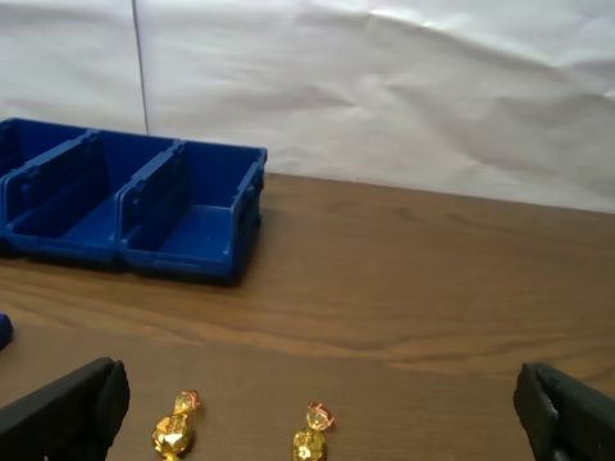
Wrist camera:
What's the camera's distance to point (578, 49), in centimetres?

50.3 centimetres from the camera.

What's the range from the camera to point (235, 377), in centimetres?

Roughly 30.3 centimetres.

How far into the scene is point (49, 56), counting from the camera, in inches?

About 22.7 inches from the camera.

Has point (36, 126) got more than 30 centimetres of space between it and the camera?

yes

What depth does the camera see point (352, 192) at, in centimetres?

Looks like 59.3 centimetres.

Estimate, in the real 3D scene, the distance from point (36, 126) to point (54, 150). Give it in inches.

I get 3.8 inches.

